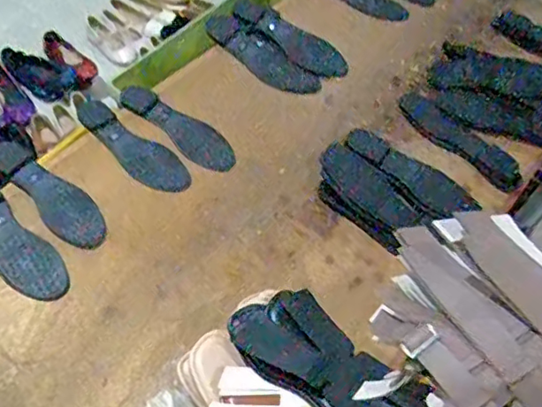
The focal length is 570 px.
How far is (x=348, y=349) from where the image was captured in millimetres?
682

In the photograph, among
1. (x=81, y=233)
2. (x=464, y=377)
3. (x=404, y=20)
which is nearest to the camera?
(x=464, y=377)

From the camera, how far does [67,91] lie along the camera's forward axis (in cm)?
187.9

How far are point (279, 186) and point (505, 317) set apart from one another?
0.556m

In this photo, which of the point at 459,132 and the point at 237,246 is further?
the point at 459,132

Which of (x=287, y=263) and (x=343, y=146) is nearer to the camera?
(x=287, y=263)

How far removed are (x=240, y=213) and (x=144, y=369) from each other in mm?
292

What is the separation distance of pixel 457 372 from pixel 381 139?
24.95 inches

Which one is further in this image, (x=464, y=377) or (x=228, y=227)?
(x=228, y=227)

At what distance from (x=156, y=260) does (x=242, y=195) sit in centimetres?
18.7

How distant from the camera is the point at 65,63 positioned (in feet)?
6.312

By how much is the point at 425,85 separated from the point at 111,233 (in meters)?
0.685

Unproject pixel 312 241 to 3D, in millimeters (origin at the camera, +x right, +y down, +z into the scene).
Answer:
(67, 61, 933)

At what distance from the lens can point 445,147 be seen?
112.4 centimetres

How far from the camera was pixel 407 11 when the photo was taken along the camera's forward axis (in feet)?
4.375

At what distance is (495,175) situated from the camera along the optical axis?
1122 millimetres

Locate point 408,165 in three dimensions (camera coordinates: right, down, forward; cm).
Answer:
(24.1, -6.6, 100.5)

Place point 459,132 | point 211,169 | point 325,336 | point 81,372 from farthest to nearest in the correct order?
point 459,132
point 211,169
point 81,372
point 325,336

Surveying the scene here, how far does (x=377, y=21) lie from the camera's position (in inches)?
53.92

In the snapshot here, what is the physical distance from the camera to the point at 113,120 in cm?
100.9

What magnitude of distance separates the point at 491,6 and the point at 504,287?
105.4 cm

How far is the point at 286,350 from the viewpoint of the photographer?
2.203 ft

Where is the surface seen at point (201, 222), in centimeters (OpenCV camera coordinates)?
(-11.3, 3.1, 93.4)
